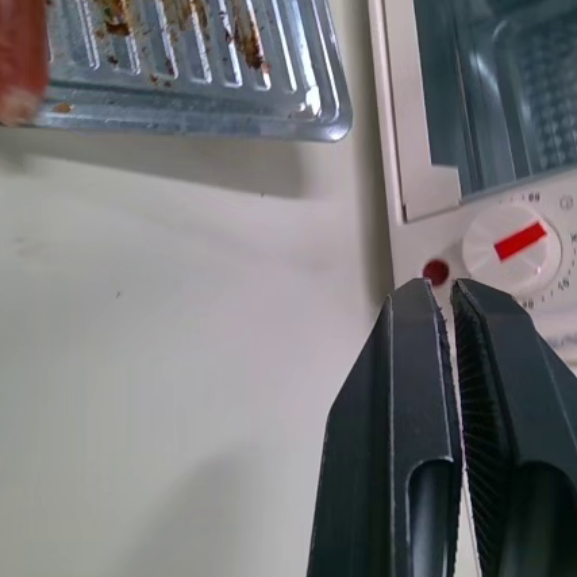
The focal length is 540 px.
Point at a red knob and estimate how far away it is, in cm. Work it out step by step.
Position in the image: (520, 242)
Edges: (469, 226), (557, 270)
Span in the image = sqrt((557 - 469)^2 + (270 - 226)^2) = 98 px
True span ≈ 4.0 cm
Depth = focal length * true span / span in the image = 540 * 4.0 / 98 = 22.0 cm
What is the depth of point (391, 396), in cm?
6.6
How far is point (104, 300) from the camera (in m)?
0.15
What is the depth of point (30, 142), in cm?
14.3
